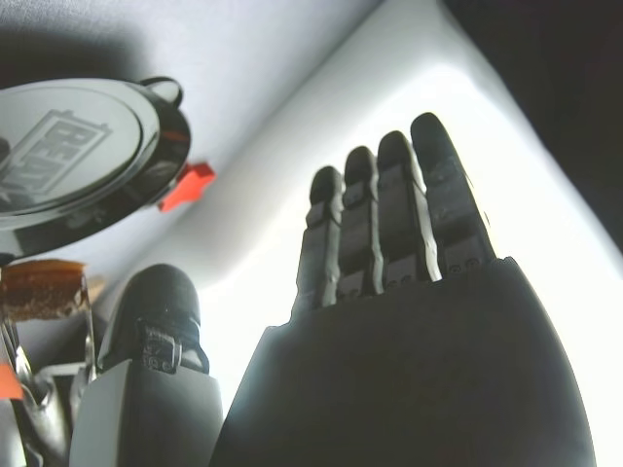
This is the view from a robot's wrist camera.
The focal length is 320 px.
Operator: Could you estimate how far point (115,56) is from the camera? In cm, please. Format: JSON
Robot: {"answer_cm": 16}
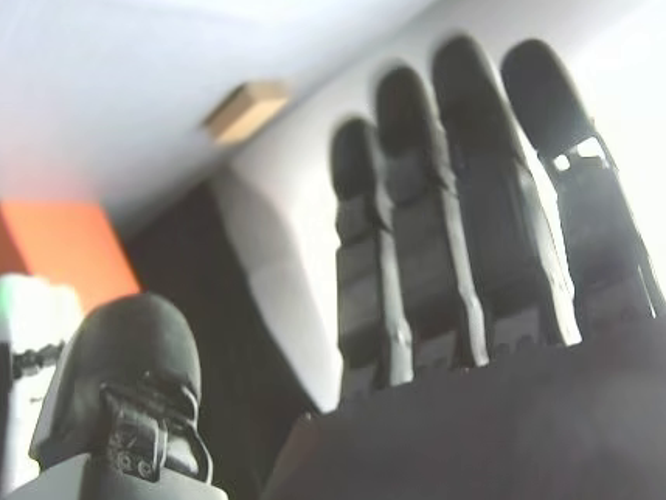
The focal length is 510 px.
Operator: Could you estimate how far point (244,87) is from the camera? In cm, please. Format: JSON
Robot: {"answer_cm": 34}
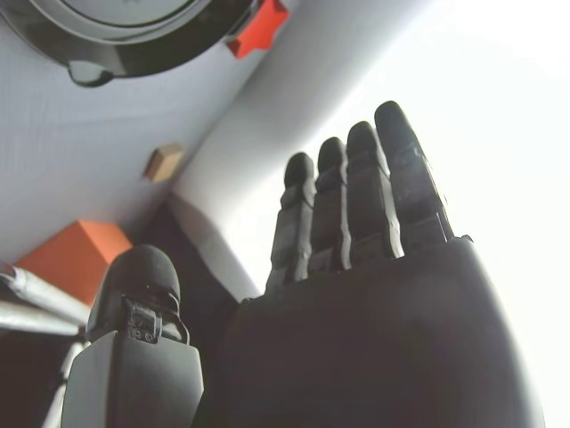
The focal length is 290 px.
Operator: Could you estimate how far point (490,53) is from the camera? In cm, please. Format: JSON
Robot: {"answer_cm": 27}
